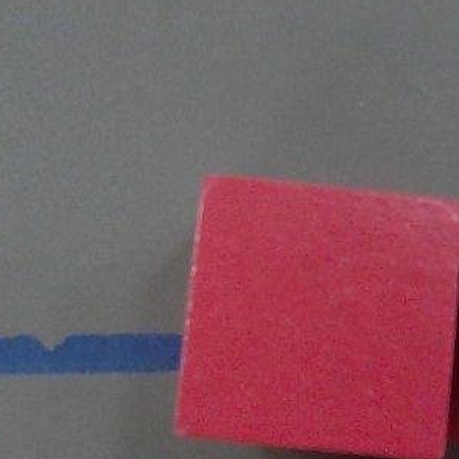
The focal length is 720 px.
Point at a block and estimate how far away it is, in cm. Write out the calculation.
Location: (319, 335)
Edges: (189, 304), (453, 332)
Span in pixels = √((453 − 189)² + (332 − 304)²) = 265 px
Actual span ≈ 5.0 cm
Distance = focal length × actual span ÷ span in pixels = 720 × 5.0 ÷ 265 = 13.6 cm
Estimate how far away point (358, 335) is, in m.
0.137
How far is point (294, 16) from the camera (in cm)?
19.0
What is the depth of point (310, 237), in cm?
13.7
